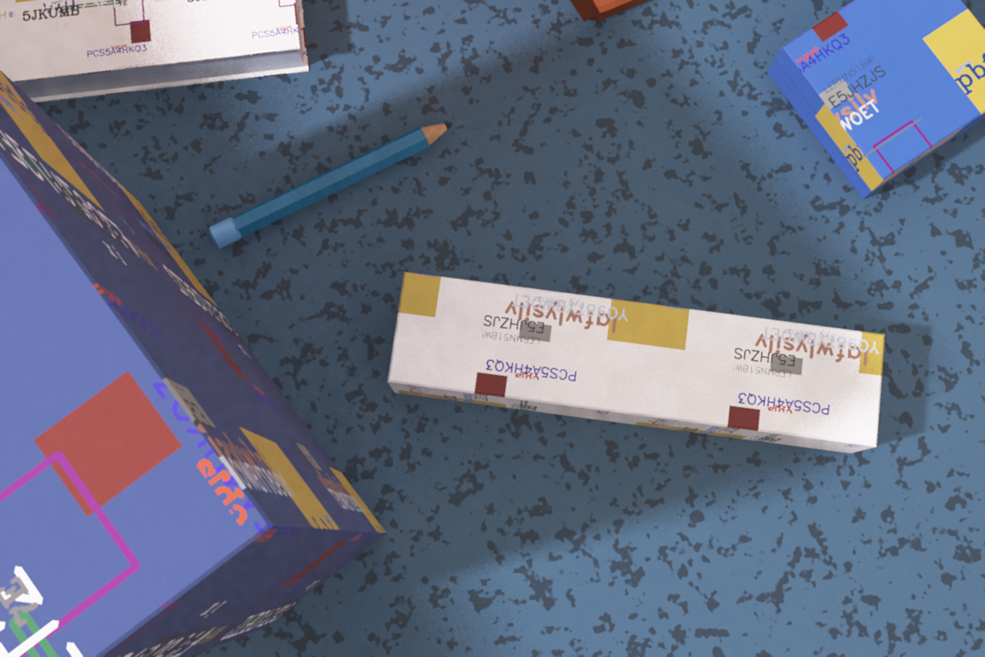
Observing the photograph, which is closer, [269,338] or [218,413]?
[218,413]

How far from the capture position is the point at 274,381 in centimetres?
49.8

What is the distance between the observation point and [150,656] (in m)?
0.291

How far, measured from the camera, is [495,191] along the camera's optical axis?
513mm

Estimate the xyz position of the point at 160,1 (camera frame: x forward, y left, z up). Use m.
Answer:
(0.503, 0.142, 0.140)

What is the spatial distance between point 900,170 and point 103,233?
1.084ft

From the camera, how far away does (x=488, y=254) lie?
50.8 centimetres

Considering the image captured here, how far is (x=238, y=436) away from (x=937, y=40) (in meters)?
0.358

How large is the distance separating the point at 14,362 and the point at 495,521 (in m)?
0.274

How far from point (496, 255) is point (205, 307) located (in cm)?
12.9

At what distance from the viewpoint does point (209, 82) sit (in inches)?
20.56

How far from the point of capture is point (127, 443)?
0.789 feet

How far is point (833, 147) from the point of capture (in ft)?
1.664

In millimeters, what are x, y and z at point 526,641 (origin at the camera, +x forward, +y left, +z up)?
(479, -14, -127)

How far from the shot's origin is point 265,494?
0.257 meters

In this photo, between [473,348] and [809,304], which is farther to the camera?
[809,304]

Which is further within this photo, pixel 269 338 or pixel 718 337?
pixel 269 338

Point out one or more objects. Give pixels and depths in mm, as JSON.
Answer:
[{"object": "pencil", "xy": [325, 185], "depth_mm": 504}]
